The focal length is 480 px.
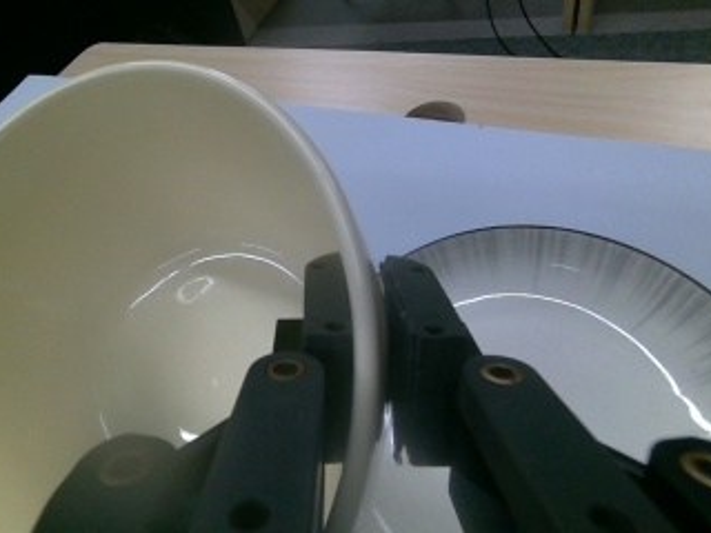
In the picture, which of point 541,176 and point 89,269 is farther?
point 541,176

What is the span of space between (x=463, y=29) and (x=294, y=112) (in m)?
1.284

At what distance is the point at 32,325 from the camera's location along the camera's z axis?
0.484ft

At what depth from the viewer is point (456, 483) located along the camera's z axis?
7.1 centimetres

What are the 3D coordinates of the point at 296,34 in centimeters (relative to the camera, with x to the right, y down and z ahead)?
(-21.3, -83.1, 171.0)

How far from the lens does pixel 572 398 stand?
0.219 m

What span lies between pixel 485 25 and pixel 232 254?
5.098 feet

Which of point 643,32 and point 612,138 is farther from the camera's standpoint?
point 643,32

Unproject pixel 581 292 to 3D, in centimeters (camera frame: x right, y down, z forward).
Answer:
(10.7, 1.2, 23.7)

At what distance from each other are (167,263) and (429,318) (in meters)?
0.110

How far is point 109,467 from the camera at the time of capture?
0.051 meters

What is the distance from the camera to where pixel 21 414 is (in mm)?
138

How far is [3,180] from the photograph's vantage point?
128 mm

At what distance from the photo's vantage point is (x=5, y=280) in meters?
0.141

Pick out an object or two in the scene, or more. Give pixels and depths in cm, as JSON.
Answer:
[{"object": "white plate", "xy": [618, 334], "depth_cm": 22.8}]

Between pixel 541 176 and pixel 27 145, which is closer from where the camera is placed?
pixel 27 145

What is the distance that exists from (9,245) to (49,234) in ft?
0.037

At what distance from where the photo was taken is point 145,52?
572 millimetres
